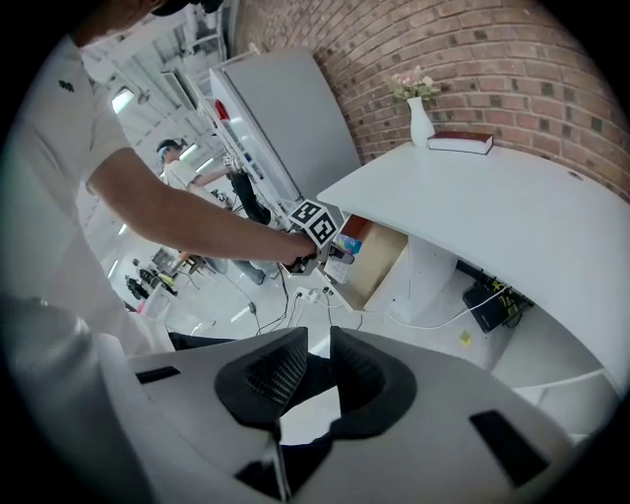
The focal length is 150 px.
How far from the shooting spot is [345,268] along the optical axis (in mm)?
406

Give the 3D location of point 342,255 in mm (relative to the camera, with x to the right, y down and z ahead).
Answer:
(63, 12, 363)

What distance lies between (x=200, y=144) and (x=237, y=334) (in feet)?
17.526

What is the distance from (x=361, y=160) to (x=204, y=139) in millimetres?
5201

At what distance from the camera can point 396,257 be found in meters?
0.498

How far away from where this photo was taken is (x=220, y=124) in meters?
0.874

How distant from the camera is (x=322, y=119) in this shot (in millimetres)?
737

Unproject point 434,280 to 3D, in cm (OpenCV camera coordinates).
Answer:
(55.8, 13.9, 58.8)

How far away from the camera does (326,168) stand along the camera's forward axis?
2.928 feet

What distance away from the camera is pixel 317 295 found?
1238 millimetres

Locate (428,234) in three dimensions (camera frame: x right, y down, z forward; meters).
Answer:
(0.190, -0.027, 0.217)

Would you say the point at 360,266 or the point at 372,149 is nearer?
the point at 360,266

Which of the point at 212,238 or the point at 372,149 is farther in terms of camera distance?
the point at 372,149

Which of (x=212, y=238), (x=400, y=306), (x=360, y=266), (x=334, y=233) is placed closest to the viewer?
(x=212, y=238)

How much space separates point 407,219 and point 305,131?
82.5cm

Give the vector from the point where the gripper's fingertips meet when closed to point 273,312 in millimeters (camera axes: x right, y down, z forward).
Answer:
(-418, 559, 1271)

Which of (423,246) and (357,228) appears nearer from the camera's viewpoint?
(423,246)

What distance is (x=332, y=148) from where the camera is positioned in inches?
33.33

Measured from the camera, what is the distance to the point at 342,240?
17.10 inches

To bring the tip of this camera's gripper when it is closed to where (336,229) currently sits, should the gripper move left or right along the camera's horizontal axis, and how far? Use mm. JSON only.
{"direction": "right", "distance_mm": 50}

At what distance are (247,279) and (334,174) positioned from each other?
1.797m

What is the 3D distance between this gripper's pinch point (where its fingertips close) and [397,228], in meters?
0.255

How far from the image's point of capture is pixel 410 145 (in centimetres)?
56.7

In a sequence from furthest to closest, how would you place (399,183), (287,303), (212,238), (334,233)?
(287,303) > (399,183) > (334,233) > (212,238)

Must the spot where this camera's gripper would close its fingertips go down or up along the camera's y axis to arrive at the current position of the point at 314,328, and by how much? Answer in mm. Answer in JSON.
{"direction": "down", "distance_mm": 545}

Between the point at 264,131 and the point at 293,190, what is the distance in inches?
14.76

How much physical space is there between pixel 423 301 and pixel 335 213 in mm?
792
